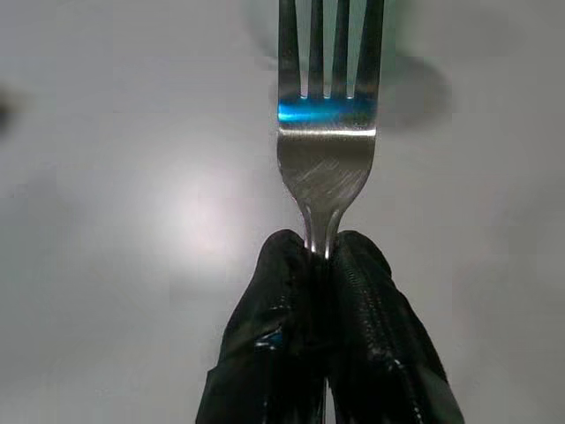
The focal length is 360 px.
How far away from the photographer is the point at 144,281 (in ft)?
0.624

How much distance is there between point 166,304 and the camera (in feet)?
0.602

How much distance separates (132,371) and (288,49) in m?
0.157

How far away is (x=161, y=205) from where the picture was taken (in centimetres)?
21.5

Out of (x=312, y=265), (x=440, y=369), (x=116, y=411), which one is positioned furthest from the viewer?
(x=116, y=411)

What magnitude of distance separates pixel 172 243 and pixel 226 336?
0.471 ft

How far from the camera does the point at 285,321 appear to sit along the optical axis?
2.49 inches

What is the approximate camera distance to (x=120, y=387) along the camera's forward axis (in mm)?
164

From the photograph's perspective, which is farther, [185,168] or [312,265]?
[185,168]

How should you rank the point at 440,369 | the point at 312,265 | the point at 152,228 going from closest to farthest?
the point at 440,369 < the point at 312,265 < the point at 152,228

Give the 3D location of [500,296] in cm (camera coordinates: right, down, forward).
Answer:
(11.0, 4.5, 17.9)

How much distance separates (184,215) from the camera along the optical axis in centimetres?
21.1

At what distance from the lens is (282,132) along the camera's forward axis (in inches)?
4.46

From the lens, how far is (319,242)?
9.7 cm

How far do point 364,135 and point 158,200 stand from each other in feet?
0.485

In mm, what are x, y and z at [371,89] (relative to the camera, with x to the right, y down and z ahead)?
(29, -38, 114)

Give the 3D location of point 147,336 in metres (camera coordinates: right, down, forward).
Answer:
(-0.067, 0.064, 0.175)

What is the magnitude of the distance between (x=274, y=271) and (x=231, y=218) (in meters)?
0.138

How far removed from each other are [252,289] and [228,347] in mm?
13

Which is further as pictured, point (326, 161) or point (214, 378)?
point (326, 161)

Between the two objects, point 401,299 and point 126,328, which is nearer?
point 401,299

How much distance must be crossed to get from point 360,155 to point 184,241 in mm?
128

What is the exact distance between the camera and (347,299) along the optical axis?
0.072 metres
